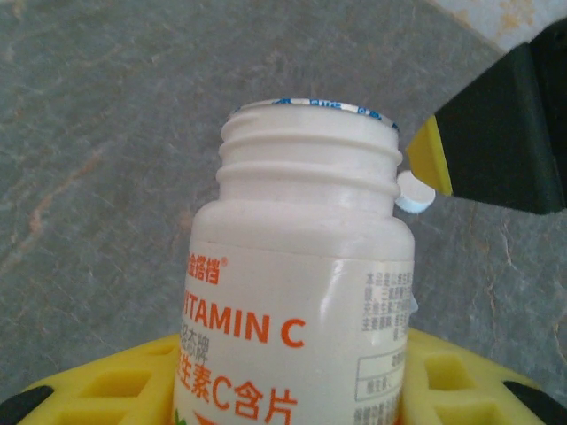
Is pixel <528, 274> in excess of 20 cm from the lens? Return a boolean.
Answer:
true
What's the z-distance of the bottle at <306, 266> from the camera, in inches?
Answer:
2.1 in
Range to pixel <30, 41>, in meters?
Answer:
0.363 m
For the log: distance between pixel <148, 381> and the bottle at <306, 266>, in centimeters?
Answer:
3.8 cm
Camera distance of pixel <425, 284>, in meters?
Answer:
0.307 m
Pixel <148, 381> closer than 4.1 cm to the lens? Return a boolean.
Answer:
false
